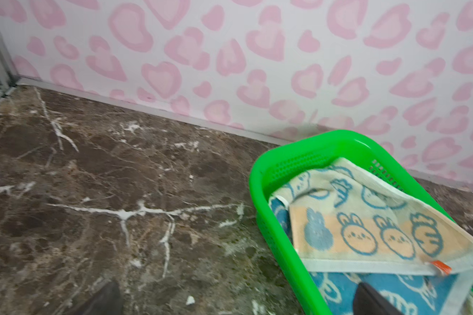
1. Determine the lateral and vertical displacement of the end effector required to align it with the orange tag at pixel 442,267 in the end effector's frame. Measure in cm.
The gripper should go 27 centimeters to the right and 17 centimeters down.
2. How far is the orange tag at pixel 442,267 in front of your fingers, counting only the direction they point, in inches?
Approx. 6 inches.
